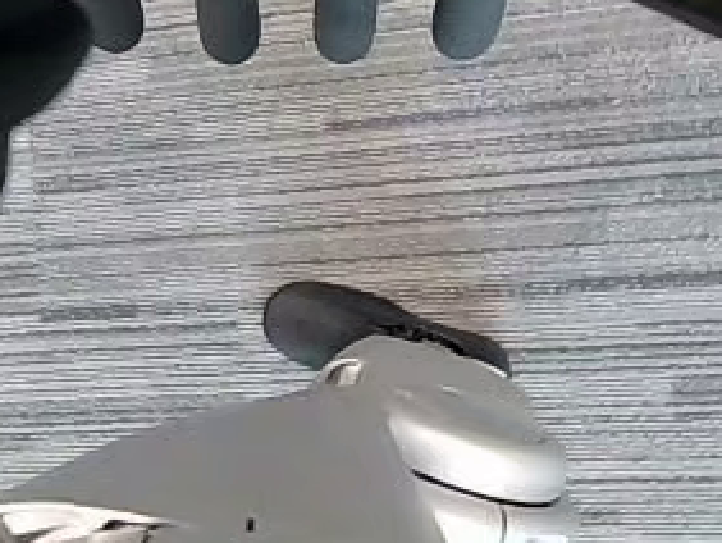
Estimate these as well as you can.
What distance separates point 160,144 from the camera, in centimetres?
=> Somewhere near 57.2 centimetres.
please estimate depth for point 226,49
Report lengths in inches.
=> Point 226,49 sits about 7.3 inches away.
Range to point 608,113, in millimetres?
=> Its depth is about 573 millimetres.
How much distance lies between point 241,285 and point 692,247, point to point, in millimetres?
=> My estimate is 314 millimetres.
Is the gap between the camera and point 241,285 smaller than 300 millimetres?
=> No.
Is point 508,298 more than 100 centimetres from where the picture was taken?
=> No.
